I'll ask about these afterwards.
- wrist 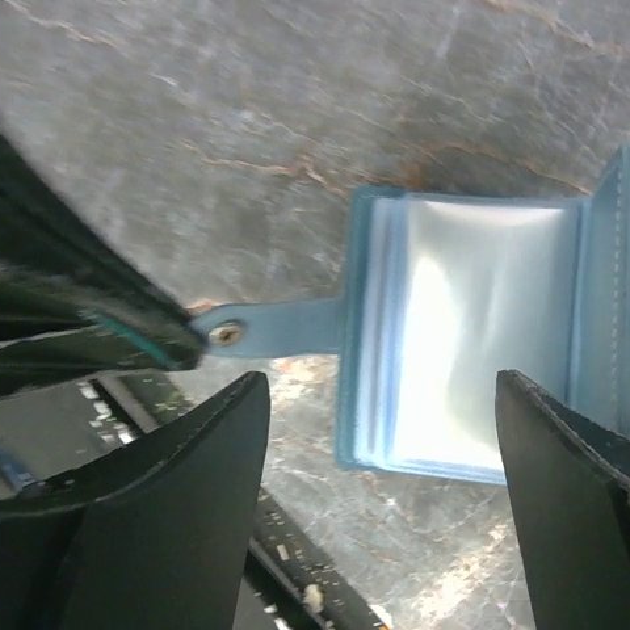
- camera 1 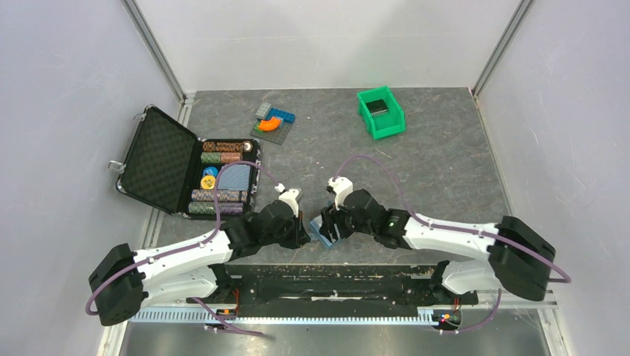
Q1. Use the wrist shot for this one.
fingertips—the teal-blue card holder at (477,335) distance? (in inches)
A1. Estimated at 2.3 inches.

